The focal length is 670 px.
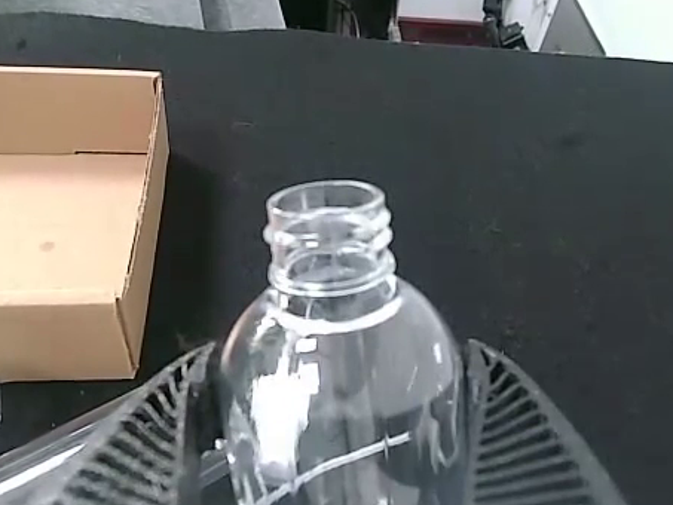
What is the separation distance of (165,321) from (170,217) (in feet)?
0.204

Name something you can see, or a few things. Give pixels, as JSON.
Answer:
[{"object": "bottle", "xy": [329, 315]}]

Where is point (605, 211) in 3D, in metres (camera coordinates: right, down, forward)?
(0.138, -0.021, 0.348)

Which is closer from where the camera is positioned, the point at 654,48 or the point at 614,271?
the point at 614,271

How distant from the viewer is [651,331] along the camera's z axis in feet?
0.982

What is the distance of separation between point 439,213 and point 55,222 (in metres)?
0.189

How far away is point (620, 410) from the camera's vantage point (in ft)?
0.899

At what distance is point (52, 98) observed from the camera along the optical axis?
1.130 ft

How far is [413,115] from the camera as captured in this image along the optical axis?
1.291 feet

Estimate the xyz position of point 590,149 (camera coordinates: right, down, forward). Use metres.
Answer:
(0.142, -0.058, 0.380)

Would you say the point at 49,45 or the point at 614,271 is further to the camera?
the point at 49,45

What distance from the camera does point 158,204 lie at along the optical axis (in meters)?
0.316

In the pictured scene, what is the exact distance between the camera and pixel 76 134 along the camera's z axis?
35.8cm

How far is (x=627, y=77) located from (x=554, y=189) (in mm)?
127

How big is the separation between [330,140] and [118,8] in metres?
0.281

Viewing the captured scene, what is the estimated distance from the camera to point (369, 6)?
1362mm

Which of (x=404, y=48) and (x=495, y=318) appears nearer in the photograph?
(x=495, y=318)

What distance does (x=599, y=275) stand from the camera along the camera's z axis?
32.0cm
